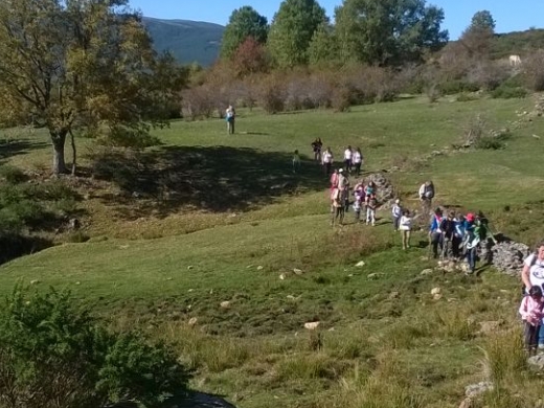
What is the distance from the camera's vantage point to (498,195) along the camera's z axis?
2460cm

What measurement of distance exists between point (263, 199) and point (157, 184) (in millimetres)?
5323

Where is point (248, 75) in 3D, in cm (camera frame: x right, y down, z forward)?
(-221, -1210, 6690)

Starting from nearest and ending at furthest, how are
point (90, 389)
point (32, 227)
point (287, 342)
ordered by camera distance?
point (90, 389)
point (287, 342)
point (32, 227)

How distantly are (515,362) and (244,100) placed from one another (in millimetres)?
49791

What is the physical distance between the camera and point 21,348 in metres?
7.29

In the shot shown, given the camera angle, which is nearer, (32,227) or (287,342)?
(287,342)

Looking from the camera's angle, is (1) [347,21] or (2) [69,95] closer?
(2) [69,95]

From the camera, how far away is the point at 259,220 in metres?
26.6

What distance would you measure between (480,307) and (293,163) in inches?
835

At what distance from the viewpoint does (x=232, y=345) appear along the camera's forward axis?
12.6 metres

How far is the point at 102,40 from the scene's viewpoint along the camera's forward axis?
30.7 metres

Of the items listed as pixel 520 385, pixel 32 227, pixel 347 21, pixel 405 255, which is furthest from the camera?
pixel 347 21

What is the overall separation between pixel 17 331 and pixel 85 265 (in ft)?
46.9

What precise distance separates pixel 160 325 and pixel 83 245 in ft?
34.3

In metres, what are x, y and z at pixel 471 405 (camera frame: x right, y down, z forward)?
(2.17, 2.19, 7.68)

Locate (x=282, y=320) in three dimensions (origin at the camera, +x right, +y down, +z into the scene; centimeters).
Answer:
(24, 249, 1517)

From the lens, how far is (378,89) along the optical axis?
193 ft

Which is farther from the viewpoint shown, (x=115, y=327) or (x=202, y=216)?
(x=202, y=216)

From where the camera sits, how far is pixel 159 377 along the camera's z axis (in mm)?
7237

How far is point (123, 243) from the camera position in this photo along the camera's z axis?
80.8 ft

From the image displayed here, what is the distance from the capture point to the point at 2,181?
30.5 meters

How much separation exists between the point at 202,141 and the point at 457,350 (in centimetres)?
2950
